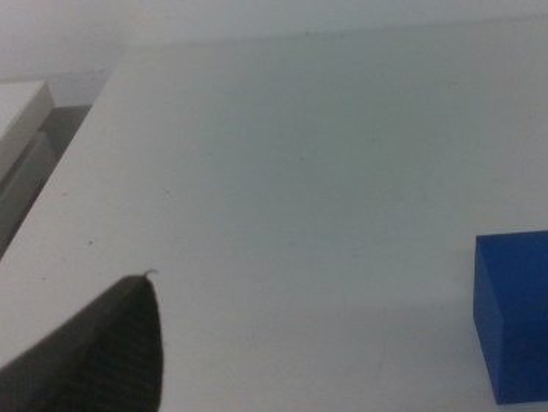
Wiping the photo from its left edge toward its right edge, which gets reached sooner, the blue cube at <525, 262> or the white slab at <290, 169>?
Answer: The white slab
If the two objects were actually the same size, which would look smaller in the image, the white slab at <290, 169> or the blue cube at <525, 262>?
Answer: The white slab
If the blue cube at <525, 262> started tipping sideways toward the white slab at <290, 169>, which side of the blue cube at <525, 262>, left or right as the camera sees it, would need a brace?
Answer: Left
